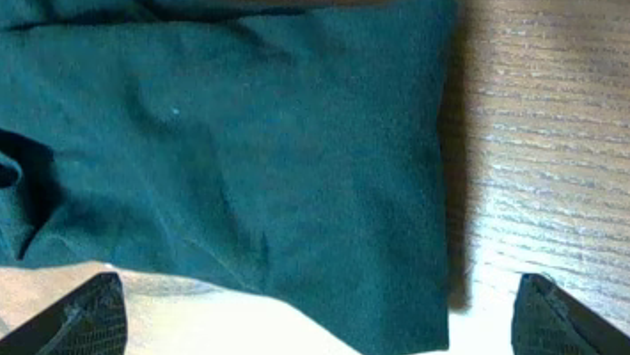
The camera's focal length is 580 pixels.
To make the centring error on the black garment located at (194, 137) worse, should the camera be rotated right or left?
right
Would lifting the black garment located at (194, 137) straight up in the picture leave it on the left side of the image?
yes
